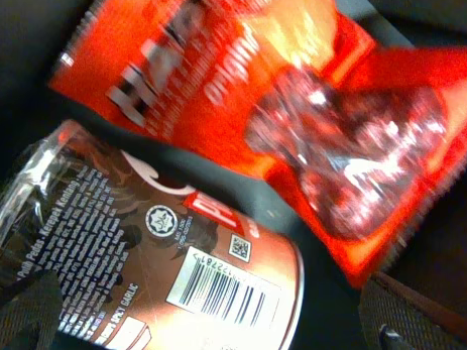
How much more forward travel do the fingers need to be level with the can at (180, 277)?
0.9 centimeters.

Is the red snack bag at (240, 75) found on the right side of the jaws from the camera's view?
Yes.

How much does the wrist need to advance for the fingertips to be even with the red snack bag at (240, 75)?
4.0 centimeters.

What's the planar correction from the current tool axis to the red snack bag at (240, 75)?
Right 1.2 centimeters, up 5.3 centimeters.

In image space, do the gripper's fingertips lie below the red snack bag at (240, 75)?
Yes.

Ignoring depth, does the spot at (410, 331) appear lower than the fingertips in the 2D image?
Yes.

